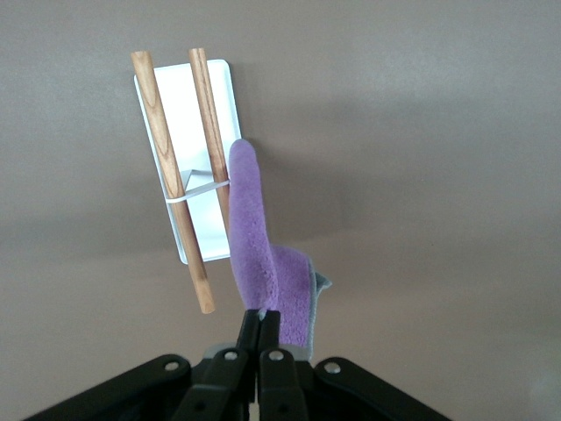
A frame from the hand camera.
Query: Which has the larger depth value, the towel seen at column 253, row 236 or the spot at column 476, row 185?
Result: spot at column 476, row 185
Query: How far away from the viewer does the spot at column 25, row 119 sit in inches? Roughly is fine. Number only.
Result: 15
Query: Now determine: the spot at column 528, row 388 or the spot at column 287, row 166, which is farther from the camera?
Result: spot at column 528, row 388
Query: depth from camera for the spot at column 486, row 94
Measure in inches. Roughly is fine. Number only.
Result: 18
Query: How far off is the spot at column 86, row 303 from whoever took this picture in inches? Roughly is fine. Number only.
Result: 18
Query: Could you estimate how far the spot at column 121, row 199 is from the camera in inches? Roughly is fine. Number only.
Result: 17
